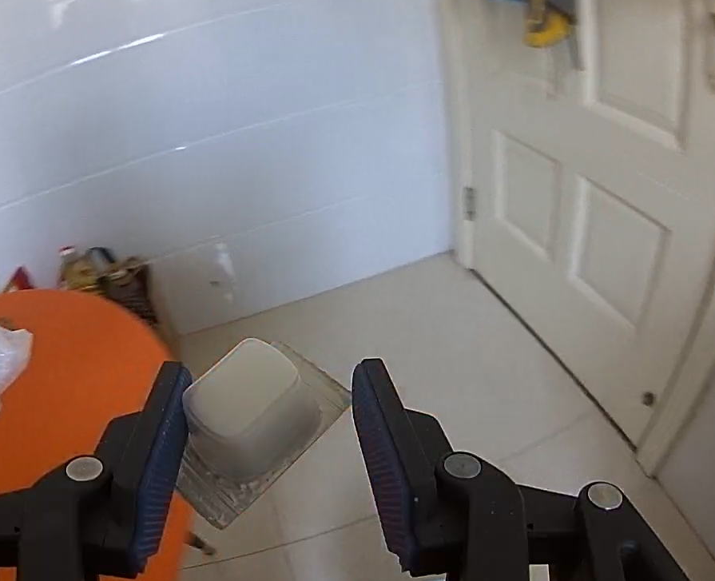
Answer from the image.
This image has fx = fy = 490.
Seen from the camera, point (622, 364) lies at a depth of 953 millimeters.
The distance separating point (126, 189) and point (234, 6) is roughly 529 millimeters.
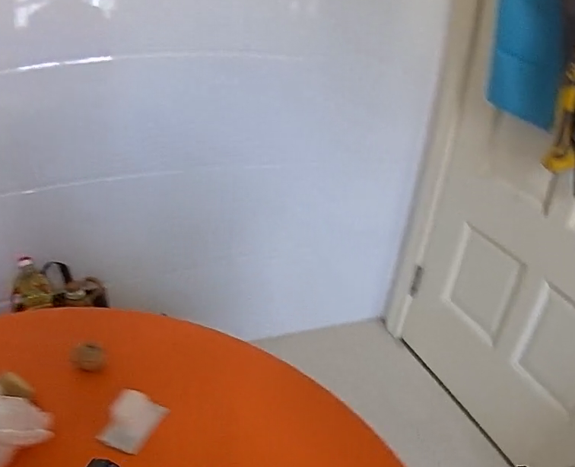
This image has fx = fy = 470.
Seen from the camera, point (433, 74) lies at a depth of 1388 millimeters.
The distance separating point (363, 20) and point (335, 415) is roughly 1155 millimeters.
